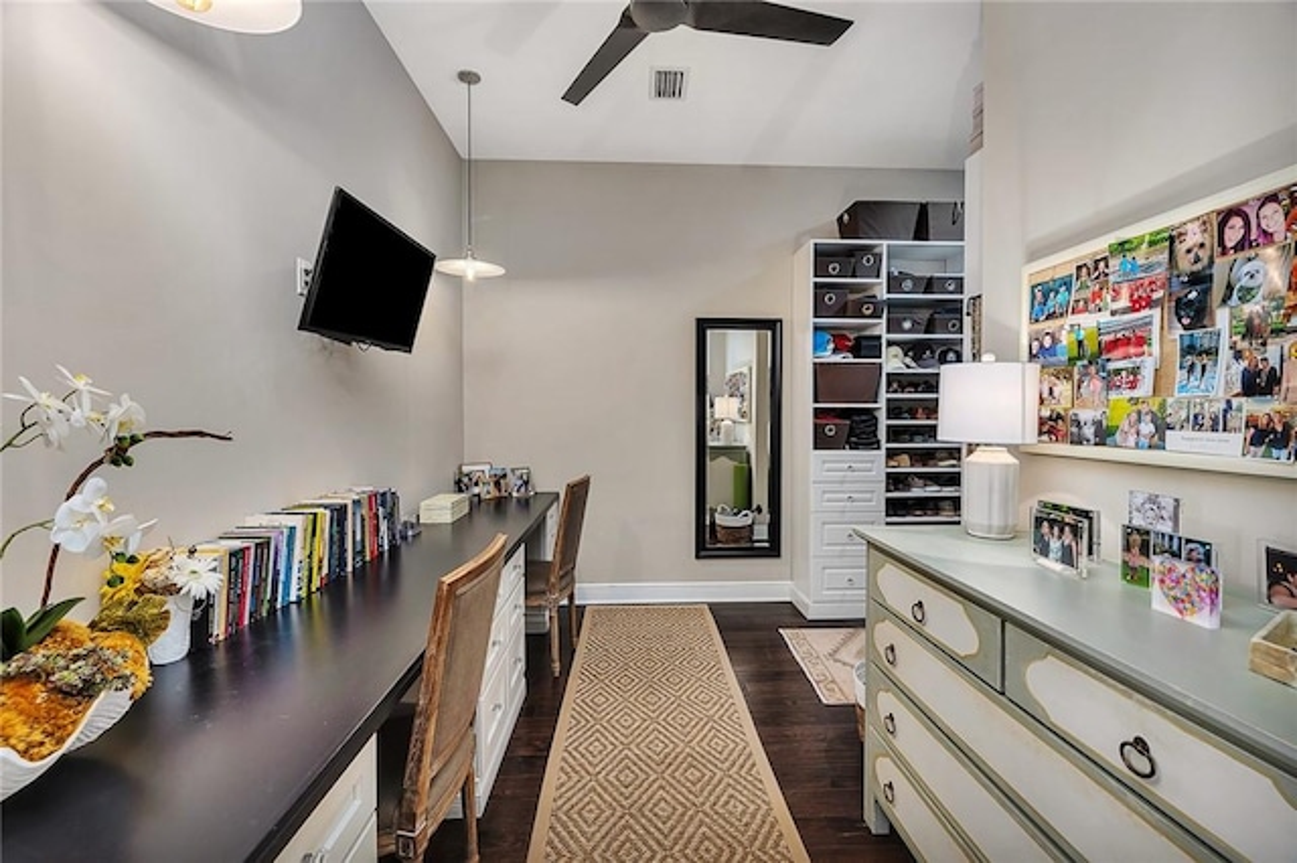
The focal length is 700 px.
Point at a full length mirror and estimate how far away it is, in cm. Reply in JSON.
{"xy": [738, 438], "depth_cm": 472.2}
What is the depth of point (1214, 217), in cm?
199.4
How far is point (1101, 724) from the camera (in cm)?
174.0
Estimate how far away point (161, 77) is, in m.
2.11
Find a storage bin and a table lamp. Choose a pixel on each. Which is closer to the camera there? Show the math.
Storage bin: pixel (880, 219), depth ≈ 438.4 cm
Table lamp: pixel (989, 426), depth ≈ 245.0 cm
Comparison: 245.0 < 438.4
Closer to the camera: table lamp
